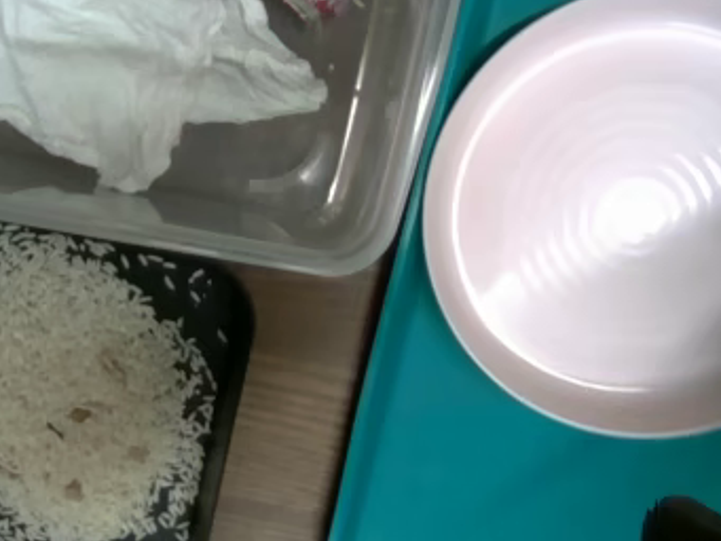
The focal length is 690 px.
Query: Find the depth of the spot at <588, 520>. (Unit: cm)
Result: 34.3 cm
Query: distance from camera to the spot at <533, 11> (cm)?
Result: 30.5 cm
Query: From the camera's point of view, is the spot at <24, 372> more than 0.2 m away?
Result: yes
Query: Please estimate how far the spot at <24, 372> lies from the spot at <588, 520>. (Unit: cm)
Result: 27.8 cm
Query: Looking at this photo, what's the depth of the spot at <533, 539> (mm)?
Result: 341 mm
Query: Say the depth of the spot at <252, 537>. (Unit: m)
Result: 0.327 m
